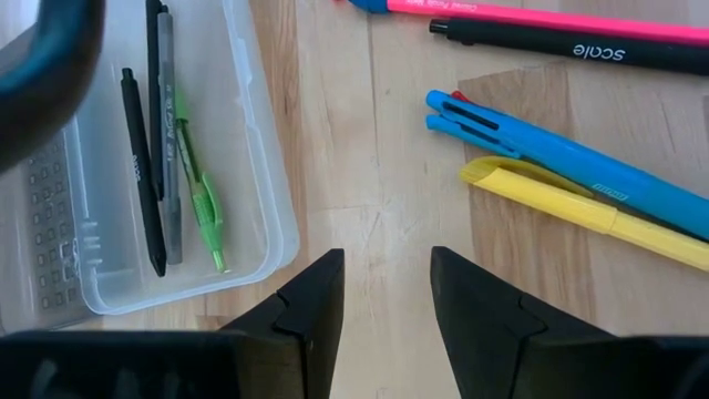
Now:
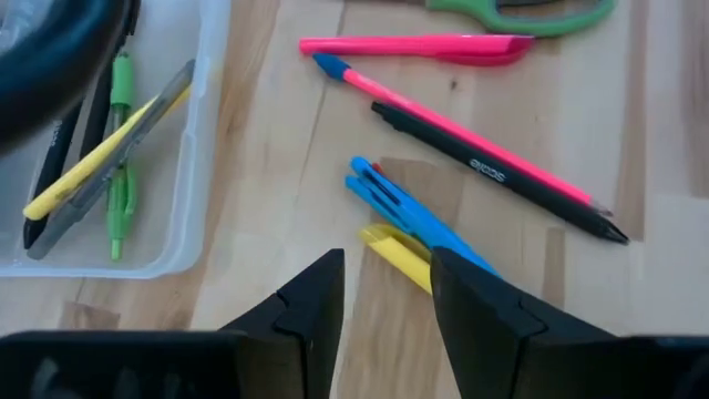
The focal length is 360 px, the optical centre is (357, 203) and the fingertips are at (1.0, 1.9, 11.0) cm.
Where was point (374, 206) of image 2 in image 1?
[468, 139]
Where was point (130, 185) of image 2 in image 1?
[211, 196]
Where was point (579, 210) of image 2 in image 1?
out of view
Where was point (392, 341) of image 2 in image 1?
[530, 279]
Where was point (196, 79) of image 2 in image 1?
[238, 66]
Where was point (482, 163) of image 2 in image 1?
[588, 46]
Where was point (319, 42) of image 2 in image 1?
out of view
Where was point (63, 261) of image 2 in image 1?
[182, 284]
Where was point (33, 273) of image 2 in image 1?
[163, 300]
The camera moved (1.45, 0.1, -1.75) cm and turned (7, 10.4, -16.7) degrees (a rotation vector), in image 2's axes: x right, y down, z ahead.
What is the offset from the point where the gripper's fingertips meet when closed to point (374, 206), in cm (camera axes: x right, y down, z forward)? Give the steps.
Same point in image 1: (468, 139)
Lens distortion: small
With the camera's turn undone = (468, 139) rotated by (-7, -10.4, 16.7) degrees = (406, 208)
Shift in x = 406 - 374 = 32 px
Pixels from centre = 406 - 357 = 49 px
Depth = (focal length * move right - pixels from centre * move ahead) / shift = (360 * 1.45 - 49 * (-1.75)) / 32 = (522 - (-85.75)) / 32 = 607.75 / 32 = 19.0 cm
Right of the camera = (x - centre x) * depth / focal length = (374 - 357) * 19.0 / 360 = 0.9 cm
Down from the camera = (y - centre y) * depth / focal length = (206 - 203) * 19.0 / 360 = 0.2 cm
Offset = (right, down, depth) - fingertips = (0.9, 0.2, 19.0) - (1.0, 1.9, 11.0) = (-0.1, -1.7, 8.0) cm
Between the fingers? no
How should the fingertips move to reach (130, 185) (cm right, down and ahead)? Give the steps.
Same point in image 1: (211, 196)
Lens distortion: small
With the camera's turn undone = (211, 196) rotated by (-7, -10.4, 16.7) degrees = (132, 185)
Shift in x = 132 - 130 = 2 px, too small to triangulate
Depth ≈ 21.3 cm
Right of the camera ≈ -13.6 cm
Down from the camera ≈ -1.1 cm
Offset = (right, down, depth) - fingertips = (-13.6, -1.1, 21.3) - (1.0, 1.9, 11.0) = (-14.6, -3.0, 10.3) cm
Between the fingers? no
